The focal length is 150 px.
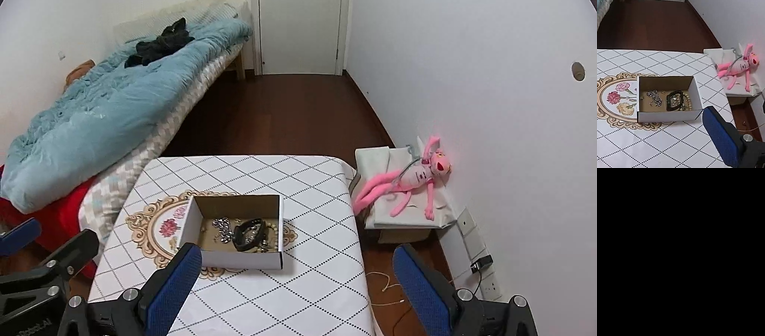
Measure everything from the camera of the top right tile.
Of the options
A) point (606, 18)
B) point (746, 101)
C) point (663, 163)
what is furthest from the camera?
point (606, 18)

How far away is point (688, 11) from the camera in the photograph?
6.623ft

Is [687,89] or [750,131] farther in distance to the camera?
[750,131]

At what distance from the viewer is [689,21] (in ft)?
5.945

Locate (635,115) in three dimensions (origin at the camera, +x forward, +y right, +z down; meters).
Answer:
(0.404, -0.130, 0.095)

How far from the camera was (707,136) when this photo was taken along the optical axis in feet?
1.374

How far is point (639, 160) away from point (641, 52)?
0.422m

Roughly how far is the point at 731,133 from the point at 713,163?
350 mm

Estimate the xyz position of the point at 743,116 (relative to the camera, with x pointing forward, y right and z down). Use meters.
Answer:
(1.031, 0.490, 0.259)

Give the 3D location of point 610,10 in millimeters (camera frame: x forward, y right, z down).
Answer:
(1621, -927, -1007)

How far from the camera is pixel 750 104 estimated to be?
3.334 feet

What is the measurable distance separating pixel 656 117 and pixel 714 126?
0.976ft

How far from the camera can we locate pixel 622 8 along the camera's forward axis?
5.603 feet

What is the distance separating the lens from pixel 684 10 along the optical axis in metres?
2.013

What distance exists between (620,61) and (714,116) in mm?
501

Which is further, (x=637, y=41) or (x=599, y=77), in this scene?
(x=637, y=41)

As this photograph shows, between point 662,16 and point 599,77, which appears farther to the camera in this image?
point 662,16

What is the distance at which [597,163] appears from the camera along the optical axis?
0.288 m

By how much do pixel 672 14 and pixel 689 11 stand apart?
336 mm

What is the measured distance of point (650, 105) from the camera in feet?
1.430

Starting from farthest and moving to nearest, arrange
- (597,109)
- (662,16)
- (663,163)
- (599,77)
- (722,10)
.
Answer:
(662,16) > (722,10) > (599,77) > (597,109) > (663,163)

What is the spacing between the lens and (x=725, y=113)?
0.483 m

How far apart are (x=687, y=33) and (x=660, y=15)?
1.622 feet
